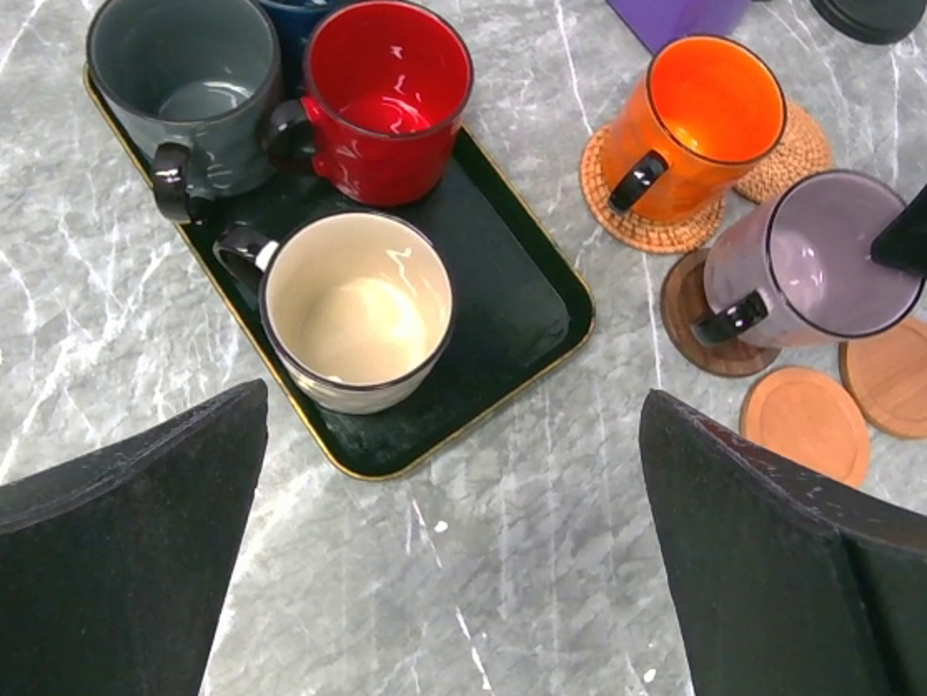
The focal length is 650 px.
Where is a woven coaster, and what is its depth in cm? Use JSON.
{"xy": [644, 235], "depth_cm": 43.7}
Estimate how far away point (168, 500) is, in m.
0.103
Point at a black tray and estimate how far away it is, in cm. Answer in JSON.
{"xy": [523, 303], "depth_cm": 40.8}
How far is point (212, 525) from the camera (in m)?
0.119
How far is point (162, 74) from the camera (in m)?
0.374
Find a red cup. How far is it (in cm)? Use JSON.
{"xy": [365, 132], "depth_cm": 32.5}
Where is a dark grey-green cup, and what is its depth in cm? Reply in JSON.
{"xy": [183, 57], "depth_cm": 37.3}
